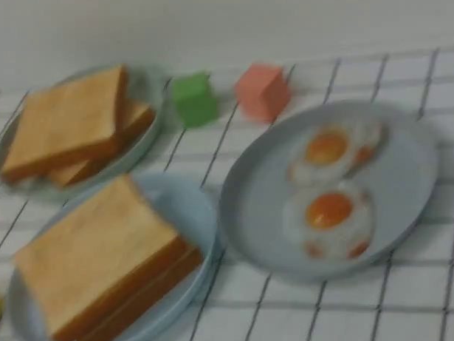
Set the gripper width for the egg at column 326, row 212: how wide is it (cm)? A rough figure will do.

~8 centimetres

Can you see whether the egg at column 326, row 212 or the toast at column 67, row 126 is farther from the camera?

the toast

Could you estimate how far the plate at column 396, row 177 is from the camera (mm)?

~561 millimetres

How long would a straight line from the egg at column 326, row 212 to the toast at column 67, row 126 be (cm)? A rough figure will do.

~29 centimetres

